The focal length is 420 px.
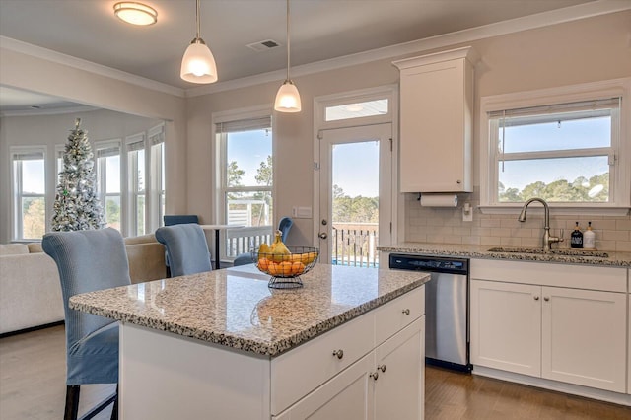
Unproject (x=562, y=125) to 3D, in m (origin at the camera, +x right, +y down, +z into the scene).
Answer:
(1.95, -0.67, 3.33)

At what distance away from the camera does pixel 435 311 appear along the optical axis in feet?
10.6

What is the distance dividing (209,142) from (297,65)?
62.0 inches

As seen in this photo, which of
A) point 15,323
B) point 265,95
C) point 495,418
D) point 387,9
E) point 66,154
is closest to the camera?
point 495,418

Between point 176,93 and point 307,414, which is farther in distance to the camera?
point 176,93

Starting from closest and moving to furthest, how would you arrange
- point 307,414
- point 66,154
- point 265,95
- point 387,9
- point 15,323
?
point 307,414, point 387,9, point 15,323, point 265,95, point 66,154

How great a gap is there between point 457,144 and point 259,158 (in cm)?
243

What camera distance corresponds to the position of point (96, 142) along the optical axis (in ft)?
24.7

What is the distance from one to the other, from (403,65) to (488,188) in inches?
50.2

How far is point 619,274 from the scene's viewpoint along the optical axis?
8.60 ft

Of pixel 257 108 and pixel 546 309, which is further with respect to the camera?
pixel 257 108

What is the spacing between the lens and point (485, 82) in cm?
356

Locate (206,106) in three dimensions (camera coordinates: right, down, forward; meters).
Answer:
(-1.39, -1.32, 5.39)

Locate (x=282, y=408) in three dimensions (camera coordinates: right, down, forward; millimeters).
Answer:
(-86, 519, 1103)

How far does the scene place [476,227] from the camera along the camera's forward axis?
3.62 meters

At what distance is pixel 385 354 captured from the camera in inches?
65.6

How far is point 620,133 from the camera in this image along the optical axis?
3.08 metres

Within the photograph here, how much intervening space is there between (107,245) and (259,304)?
3.80ft

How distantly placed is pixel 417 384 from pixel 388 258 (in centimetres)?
154

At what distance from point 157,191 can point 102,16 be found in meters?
3.32

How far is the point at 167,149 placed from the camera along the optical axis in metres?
5.54

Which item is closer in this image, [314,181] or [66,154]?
[314,181]

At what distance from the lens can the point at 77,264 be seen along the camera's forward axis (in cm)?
198
